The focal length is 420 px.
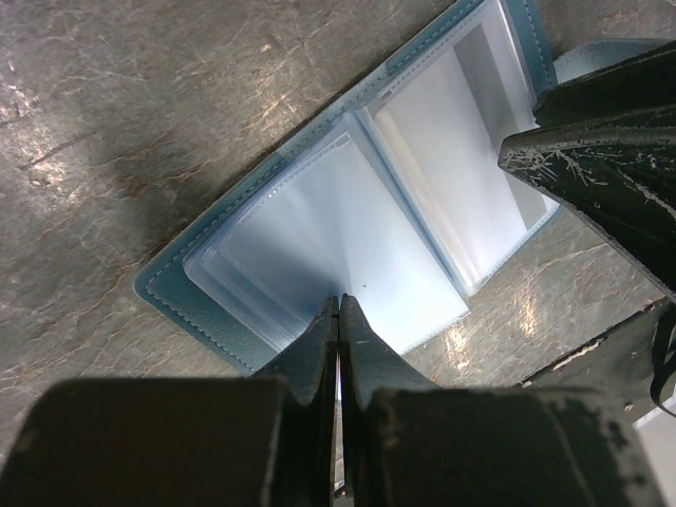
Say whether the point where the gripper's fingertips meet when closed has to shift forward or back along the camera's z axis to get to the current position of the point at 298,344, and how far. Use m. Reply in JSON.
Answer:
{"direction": "back", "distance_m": 0.049}

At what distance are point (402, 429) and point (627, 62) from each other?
0.465 feet

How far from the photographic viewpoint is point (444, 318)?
0.585 ft

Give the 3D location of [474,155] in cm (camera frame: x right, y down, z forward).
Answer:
(4.8, -3.6, 15.2)

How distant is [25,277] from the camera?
113mm

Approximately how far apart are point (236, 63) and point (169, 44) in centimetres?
1.7

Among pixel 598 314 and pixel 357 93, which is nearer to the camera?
pixel 357 93

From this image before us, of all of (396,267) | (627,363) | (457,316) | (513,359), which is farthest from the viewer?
(627,363)

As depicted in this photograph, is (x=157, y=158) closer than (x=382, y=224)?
Yes

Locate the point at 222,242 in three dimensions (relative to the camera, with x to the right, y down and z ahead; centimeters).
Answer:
(-3.7, -0.4, 12.7)

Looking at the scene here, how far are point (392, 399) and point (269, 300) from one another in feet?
0.37

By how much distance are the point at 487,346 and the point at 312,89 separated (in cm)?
15.4

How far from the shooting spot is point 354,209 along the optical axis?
0.456 ft

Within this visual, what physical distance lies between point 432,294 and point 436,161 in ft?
0.18

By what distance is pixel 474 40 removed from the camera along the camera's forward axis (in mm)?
136

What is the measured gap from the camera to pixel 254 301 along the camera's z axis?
0.458ft

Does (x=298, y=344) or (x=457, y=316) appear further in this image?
(x=457, y=316)

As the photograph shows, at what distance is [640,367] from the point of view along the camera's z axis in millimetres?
291

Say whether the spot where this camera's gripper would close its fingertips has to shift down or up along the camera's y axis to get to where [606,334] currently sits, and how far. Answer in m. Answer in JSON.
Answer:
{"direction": "down", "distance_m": 0.030}

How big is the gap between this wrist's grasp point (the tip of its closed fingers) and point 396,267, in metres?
0.03

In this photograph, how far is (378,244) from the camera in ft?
0.48

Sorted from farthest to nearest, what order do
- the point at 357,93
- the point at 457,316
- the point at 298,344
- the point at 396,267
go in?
the point at 457,316 → the point at 396,267 → the point at 357,93 → the point at 298,344

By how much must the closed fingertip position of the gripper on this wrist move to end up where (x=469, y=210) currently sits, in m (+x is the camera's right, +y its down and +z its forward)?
(0.051, -0.037, 0.012)

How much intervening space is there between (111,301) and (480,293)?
0.15m

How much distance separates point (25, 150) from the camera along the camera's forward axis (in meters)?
0.10

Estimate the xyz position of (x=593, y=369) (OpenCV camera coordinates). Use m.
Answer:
(0.161, 0.074, 0.265)

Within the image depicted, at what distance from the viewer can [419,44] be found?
0.13 m
